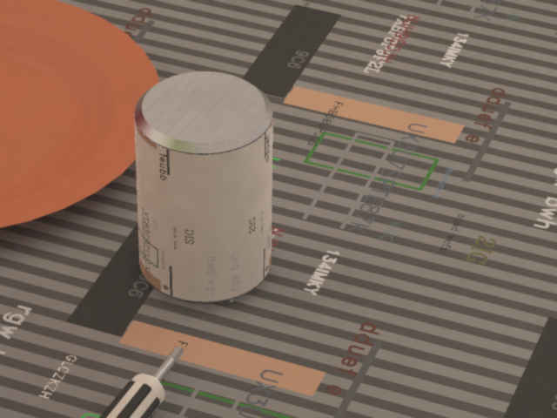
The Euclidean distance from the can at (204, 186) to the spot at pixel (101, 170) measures 14.1 centimetres.
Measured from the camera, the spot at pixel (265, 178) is 116.1 centimetres away.
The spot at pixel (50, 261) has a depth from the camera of 122.1 centimetres.
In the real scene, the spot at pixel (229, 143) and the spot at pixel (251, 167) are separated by 2.3 centimetres, point to point.
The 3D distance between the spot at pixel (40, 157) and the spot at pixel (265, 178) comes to 18.9 centimetres.
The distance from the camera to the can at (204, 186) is 113.9 centimetres.
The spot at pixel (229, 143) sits 112.8 centimetres from the camera.
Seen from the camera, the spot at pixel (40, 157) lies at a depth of 129.2 centimetres.
